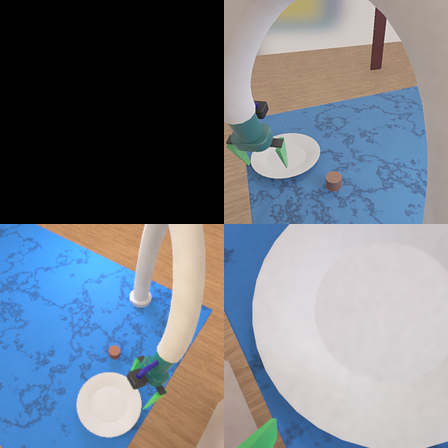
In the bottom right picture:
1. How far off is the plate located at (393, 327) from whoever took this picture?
0.194 m.
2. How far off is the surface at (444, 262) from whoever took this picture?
0.203 m.
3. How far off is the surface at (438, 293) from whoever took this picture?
0.198 m.
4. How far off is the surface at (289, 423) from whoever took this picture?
0.187 m.
